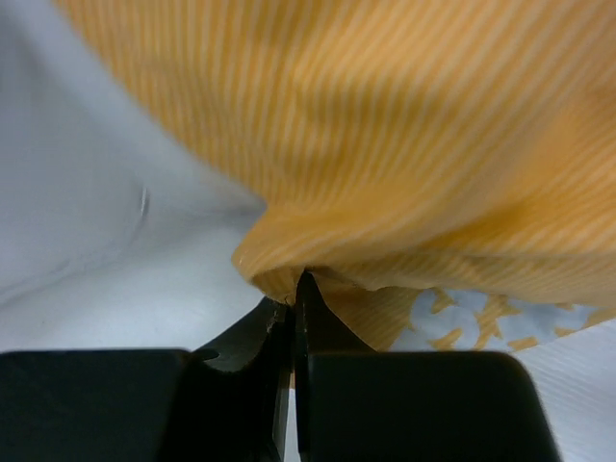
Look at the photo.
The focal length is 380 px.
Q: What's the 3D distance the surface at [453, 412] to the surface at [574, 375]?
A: About 175 mm.
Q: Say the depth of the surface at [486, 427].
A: About 30 mm.
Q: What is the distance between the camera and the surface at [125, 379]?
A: About 33 mm.
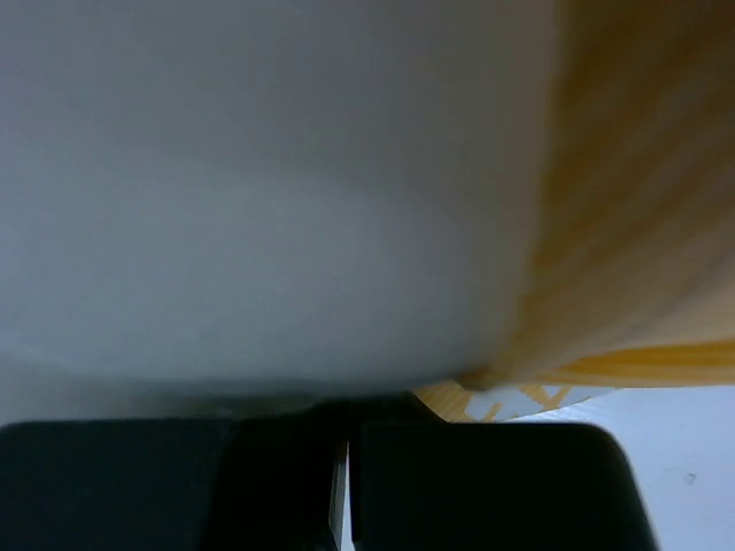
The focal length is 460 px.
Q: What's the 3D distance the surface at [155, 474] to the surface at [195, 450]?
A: About 3 mm.
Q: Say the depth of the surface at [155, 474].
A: About 31 mm.
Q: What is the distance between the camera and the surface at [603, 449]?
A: About 32 mm.
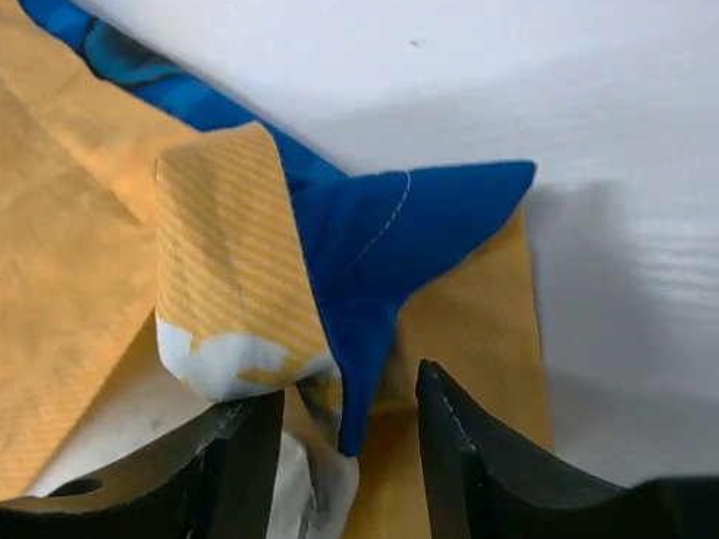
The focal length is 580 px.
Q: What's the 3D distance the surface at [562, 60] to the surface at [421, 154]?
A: About 58 mm.
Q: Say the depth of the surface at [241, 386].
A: About 115 mm.
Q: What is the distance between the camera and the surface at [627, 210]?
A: About 169 mm.
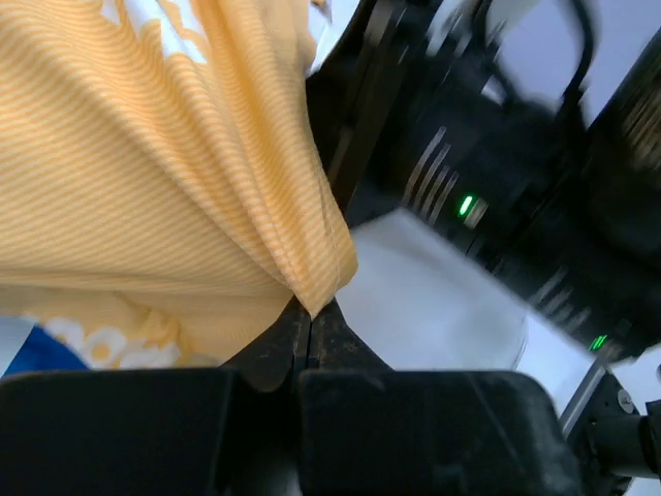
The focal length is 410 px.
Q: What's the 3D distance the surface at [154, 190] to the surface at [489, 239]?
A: About 114 mm.
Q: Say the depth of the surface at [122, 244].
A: About 133 mm.
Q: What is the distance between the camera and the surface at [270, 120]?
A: About 138 mm.
